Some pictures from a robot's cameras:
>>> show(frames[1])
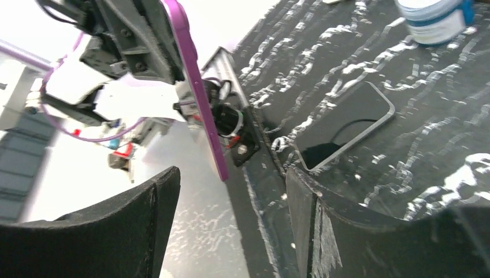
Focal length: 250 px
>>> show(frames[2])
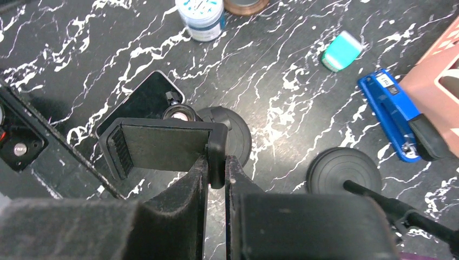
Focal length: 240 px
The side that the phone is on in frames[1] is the right.
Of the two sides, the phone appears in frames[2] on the left.
